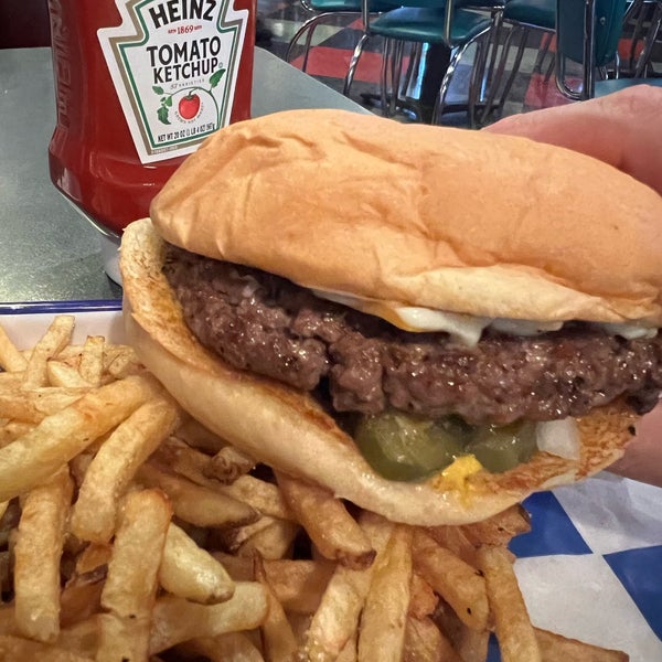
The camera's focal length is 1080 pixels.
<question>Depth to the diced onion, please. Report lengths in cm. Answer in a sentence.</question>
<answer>The diced onion appears at a camera distance of 23.0 cm.</answer>
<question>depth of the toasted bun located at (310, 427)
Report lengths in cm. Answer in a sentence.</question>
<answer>The camera sees the toasted bun located at (310, 427) at a depth of 21.5 cm.</answer>
